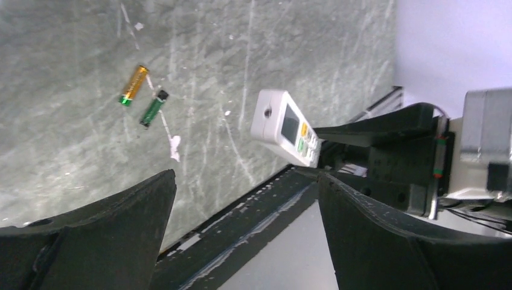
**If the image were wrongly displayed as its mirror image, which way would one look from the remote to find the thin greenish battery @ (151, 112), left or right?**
right

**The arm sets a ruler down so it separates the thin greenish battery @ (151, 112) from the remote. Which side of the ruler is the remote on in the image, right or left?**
right

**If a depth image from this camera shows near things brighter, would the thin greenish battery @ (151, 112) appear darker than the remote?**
yes

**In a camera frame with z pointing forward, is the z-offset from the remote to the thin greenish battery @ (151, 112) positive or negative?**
positive

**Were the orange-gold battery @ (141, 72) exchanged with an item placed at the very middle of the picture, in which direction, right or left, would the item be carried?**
left

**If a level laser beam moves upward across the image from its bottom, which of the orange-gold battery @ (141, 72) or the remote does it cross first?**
the remote

